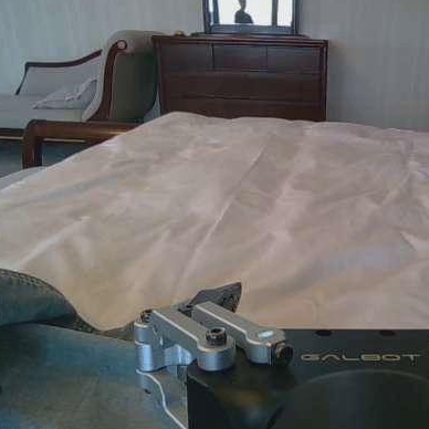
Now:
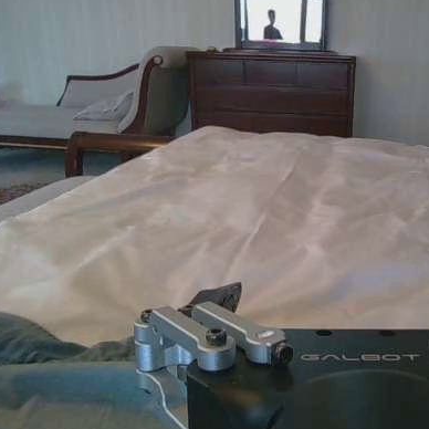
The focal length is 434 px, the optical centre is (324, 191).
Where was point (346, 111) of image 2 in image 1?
[319, 95]
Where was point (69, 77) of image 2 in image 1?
[27, 65]
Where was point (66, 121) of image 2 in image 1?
[26, 110]
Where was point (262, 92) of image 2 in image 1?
[233, 77]
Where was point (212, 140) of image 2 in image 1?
[178, 126]
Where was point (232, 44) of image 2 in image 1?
[201, 29]
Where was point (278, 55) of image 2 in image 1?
[248, 40]
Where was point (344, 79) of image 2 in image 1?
[316, 62]
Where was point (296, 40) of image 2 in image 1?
[268, 24]
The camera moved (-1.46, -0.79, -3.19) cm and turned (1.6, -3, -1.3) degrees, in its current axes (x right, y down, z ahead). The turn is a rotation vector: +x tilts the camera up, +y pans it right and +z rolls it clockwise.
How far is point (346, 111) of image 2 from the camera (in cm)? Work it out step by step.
In image 1: (319, 95)
Lens distortion: small
Without the rotation = (319, 95) rotated by (-1.6, 3, 1.3) degrees = (344, 108)
Parallax in y = 108 − 111 = -3 px, too small to triangulate
Depth ≈ 299.0 cm
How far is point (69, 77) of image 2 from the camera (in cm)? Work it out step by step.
In image 1: (27, 65)
Lens distortion: small
Without the rotation = (27, 65) rotated by (-1.6, 3, 1.3) degrees = (64, 76)
Parallax in x = 64 − 69 = -5 px, too small to triangulate
Depth ≈ 349.7 cm
